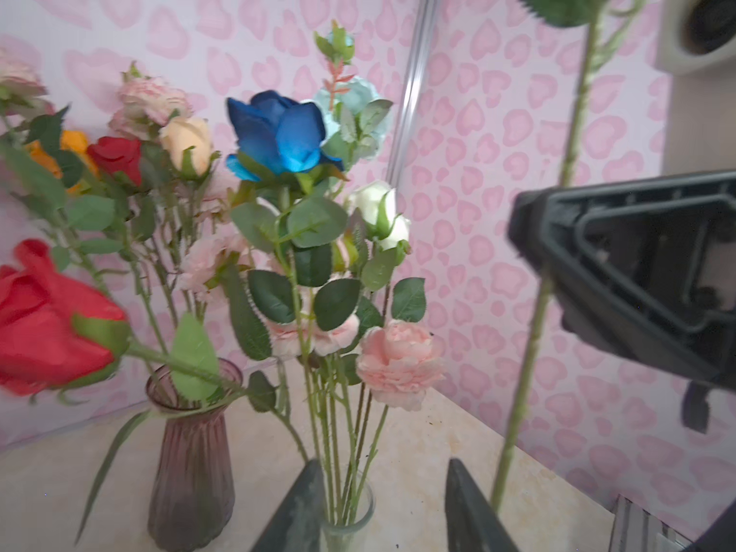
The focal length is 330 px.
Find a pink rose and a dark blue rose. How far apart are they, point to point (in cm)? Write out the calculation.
Pink rose: pixel (399, 365), depth ≈ 25.4 cm
Dark blue rose: pixel (279, 126), depth ≈ 18.4 cm
Gap across the image ≈ 15.7 cm
Depth gap = 25.4 - 18.4 = 7.0 cm
Straight-line distance = √(gap across the image² + depth gap²) = √(15.7² + 7.0²) = 17.2 cm
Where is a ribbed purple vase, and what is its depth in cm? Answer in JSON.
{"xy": [195, 492], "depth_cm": 39.4}
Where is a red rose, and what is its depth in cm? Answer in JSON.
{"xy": [114, 152], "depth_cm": 35.7}
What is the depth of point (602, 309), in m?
0.104
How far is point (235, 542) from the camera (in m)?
0.431
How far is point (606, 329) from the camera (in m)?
0.115
